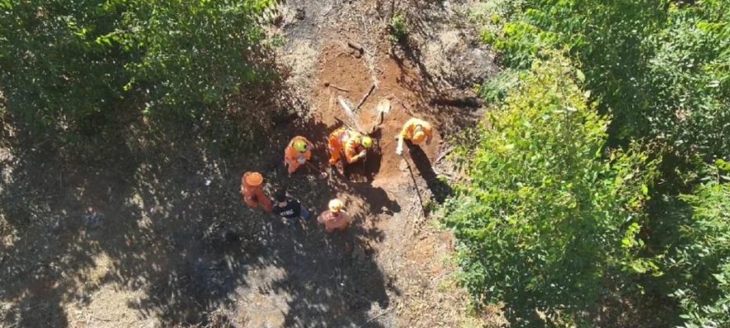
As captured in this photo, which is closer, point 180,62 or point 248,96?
point 180,62

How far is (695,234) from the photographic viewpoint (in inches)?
269

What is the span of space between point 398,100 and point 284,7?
336cm

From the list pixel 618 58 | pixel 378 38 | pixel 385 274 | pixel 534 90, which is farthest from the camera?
pixel 378 38

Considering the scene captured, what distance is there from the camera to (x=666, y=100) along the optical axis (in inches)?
296

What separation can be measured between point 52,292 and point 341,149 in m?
5.82

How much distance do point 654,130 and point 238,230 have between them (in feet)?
23.2

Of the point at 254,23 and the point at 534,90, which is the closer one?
the point at 534,90

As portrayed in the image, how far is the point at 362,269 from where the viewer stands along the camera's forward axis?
381 inches

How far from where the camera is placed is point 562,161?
228 inches

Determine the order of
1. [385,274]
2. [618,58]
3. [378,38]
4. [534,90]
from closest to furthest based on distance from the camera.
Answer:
[534,90], [618,58], [385,274], [378,38]

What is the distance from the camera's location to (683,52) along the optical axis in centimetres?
732

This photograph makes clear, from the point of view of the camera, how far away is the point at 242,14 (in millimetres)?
7945

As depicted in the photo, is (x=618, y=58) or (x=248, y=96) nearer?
(x=618, y=58)

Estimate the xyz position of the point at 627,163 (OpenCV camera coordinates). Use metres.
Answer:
(3.11, -0.01, 6.38)

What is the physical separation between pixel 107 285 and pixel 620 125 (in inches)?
354

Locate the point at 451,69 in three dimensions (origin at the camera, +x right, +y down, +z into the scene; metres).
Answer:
(1.79, -1.95, 11.15)

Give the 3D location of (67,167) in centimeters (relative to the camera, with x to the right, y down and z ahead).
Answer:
(-585, 7, 1066)

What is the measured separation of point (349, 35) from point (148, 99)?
4.28m

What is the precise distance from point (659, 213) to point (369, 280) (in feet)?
15.7

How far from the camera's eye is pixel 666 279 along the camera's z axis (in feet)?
26.0

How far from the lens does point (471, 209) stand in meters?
6.65

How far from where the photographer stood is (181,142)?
35.1 feet
